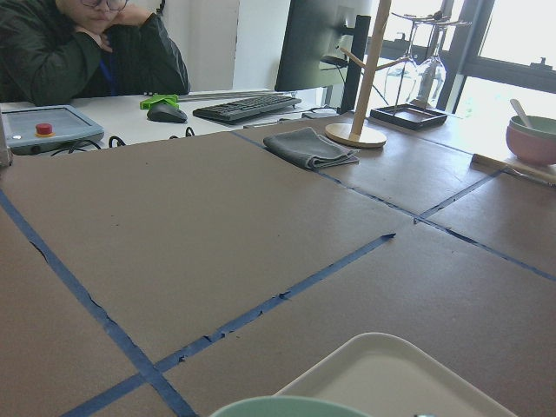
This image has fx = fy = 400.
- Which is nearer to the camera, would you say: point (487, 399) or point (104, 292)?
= point (487, 399)
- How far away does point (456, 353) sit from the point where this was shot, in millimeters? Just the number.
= 319
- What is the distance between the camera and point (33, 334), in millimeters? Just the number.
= 280
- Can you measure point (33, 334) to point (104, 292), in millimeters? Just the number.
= 60
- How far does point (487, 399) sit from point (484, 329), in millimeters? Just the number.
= 99
